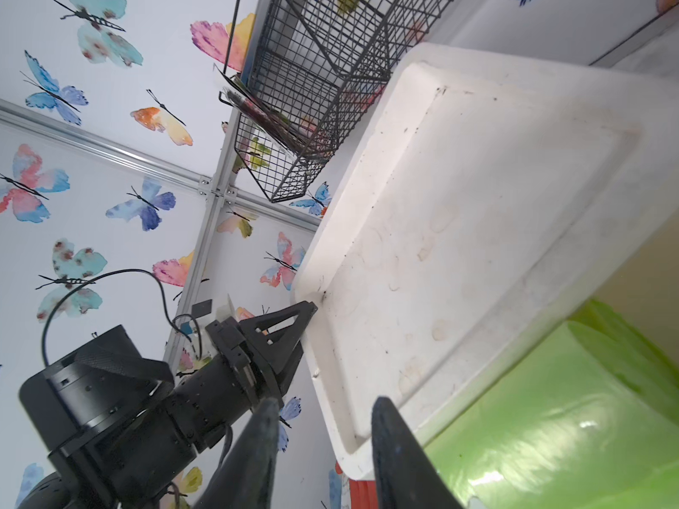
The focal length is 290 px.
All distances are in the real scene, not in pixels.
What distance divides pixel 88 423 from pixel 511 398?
266 mm

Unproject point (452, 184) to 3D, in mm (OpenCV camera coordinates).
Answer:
(79, -47, 212)

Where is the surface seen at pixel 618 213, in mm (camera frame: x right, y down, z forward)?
(108, -15, 121)

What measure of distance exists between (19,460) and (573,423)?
0.731 metres

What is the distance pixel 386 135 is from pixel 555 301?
0.183 m

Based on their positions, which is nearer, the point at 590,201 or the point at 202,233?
the point at 590,201

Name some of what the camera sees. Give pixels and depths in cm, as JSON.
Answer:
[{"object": "green rolls", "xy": [568, 419], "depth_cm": 12.4}]

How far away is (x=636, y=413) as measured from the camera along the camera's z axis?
0.113 meters

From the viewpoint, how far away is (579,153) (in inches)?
5.69

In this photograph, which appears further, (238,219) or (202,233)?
(238,219)

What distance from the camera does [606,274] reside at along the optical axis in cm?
12.7

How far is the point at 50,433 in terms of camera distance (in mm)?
181

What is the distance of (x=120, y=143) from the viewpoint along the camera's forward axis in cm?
57.4

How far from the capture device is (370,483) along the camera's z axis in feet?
1.661

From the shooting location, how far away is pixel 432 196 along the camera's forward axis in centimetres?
22.6

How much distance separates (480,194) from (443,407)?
12.1 centimetres

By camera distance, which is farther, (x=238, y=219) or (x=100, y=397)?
(x=238, y=219)

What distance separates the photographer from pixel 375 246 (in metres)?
0.276
